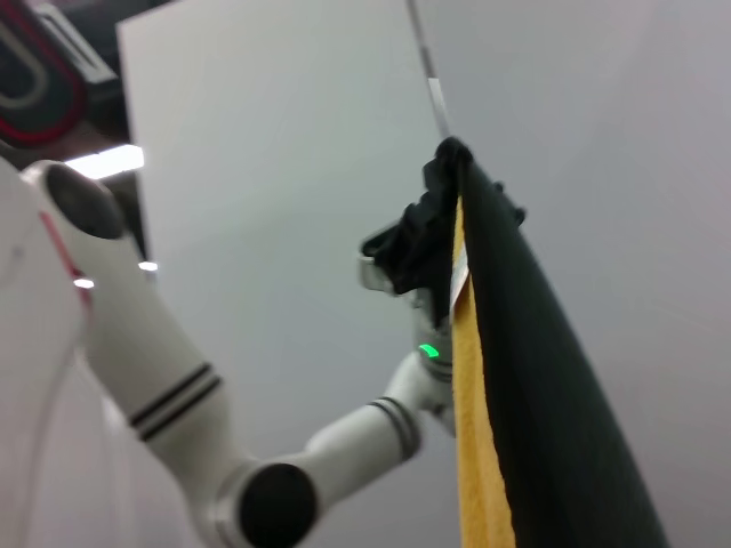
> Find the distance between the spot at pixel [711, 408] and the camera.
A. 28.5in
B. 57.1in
A.
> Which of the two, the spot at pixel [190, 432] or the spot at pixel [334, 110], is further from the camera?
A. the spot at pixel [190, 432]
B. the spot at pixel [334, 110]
B.
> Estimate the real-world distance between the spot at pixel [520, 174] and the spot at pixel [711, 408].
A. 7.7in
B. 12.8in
B.
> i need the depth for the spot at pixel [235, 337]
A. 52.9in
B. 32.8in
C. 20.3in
B.
